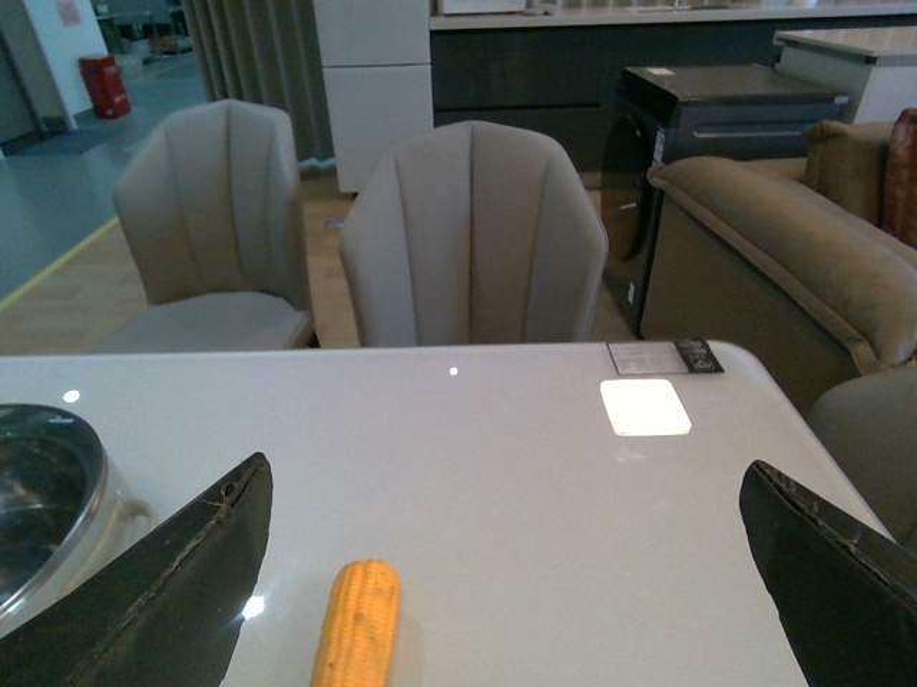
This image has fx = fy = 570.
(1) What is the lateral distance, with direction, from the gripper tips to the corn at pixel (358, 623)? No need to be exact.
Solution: left by 8 centimeters
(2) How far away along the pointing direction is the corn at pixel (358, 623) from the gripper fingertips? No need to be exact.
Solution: 16 centimeters
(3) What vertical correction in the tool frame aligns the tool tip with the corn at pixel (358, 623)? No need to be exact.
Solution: down by 28 centimeters
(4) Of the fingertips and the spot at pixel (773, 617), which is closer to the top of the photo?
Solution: the fingertips
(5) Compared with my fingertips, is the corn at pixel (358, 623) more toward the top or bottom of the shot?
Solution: bottom
